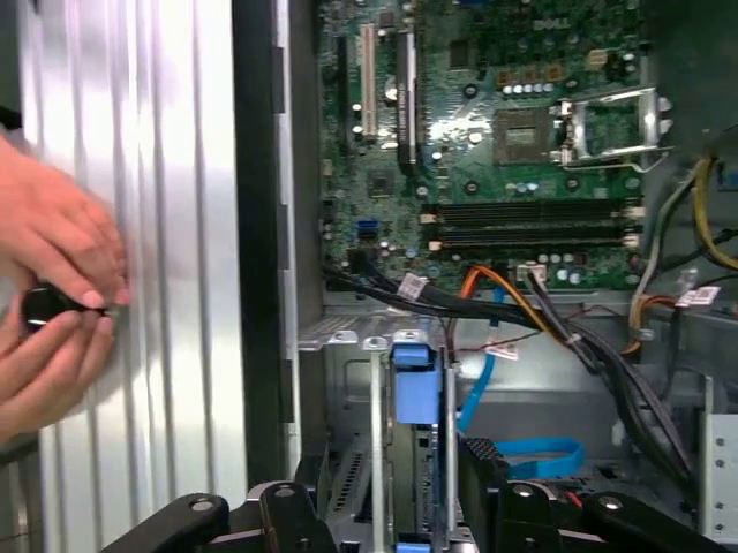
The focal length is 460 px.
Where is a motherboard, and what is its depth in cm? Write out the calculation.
Pixel: (490, 126)
Edge pixels: (321, 145), (657, 145)
Span in pixels = 657 - 321 = 336 px
True span: about 24.7 cm
Distance from the camera = focal length * true span / span in pixels = 460 * 24.7 / 336 = 33.8 cm
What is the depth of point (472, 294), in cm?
32.6
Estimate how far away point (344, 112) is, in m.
0.36
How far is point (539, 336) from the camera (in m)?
0.37
